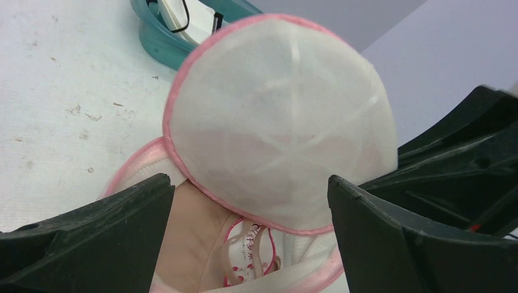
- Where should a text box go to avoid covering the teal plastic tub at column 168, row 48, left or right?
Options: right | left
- right
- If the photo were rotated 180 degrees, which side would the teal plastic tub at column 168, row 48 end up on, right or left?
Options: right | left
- right
